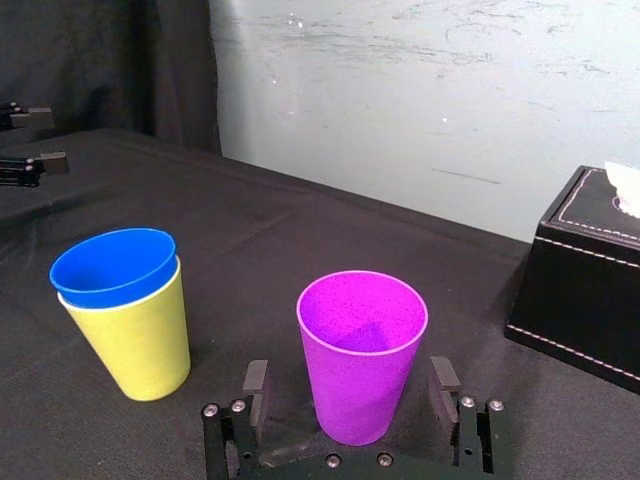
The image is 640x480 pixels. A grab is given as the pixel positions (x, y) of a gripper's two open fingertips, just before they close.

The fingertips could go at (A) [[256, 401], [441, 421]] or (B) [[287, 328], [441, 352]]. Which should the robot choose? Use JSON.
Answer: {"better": "B", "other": "slips"}

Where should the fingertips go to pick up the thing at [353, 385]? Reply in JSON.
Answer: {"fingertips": [[280, 342], [442, 353]]}

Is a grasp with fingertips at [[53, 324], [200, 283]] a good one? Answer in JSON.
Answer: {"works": true}

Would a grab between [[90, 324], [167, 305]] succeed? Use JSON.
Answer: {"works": false, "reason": "too_narrow"}

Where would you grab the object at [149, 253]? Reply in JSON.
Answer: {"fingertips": [[46, 326], [200, 274]]}

